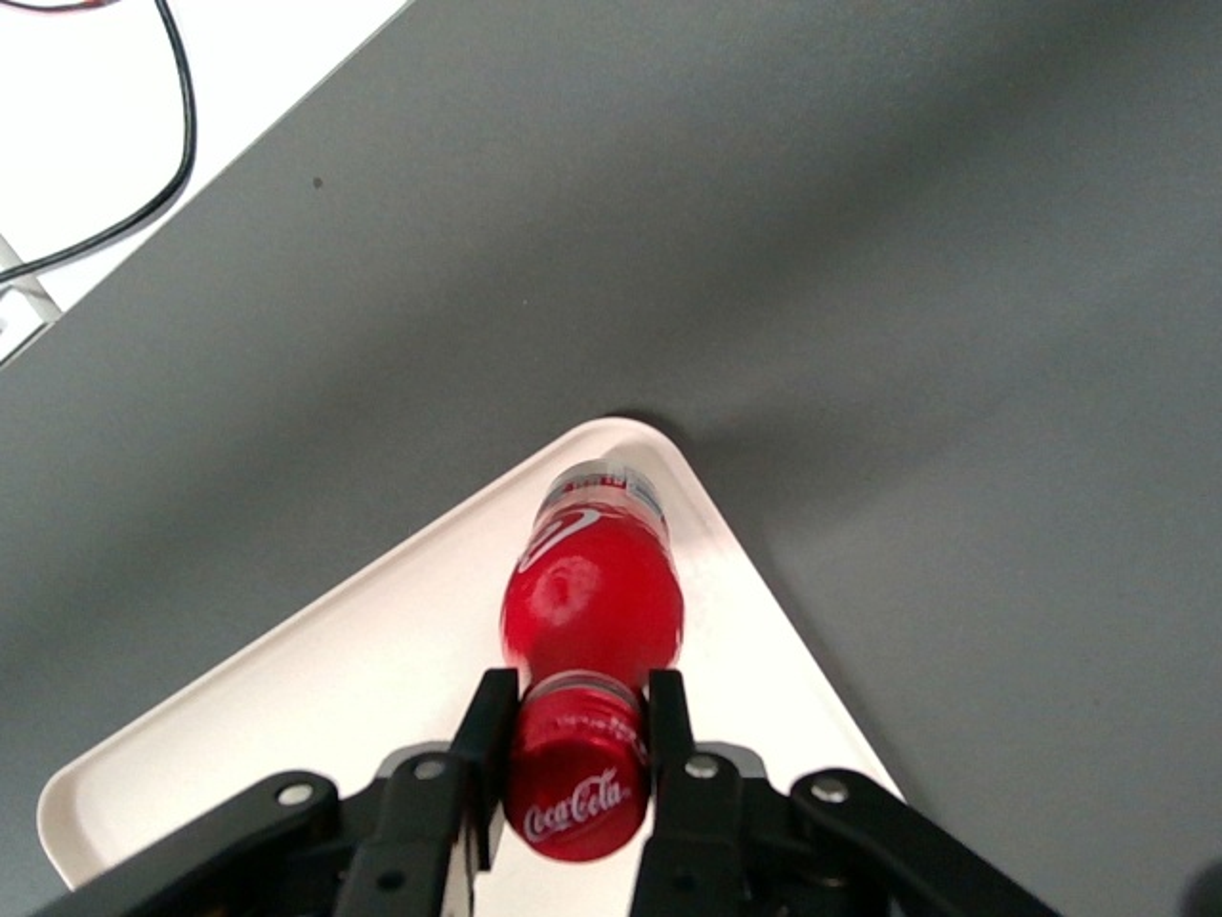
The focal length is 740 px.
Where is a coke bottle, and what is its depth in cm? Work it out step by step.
Location: (590, 597)
Edges: (508, 661), (673, 661)
Apparent size = 673 - 508 = 165 px
Physical size ≈ 3.7 cm
Distance from the camera = focal length · physical size / apparent size = 740 · 3.7 / 165 = 16.6 cm
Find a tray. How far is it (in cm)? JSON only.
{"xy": [287, 709], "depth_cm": 34.7}
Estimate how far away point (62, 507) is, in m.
0.352
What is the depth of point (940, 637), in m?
0.313
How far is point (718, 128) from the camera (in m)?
0.304
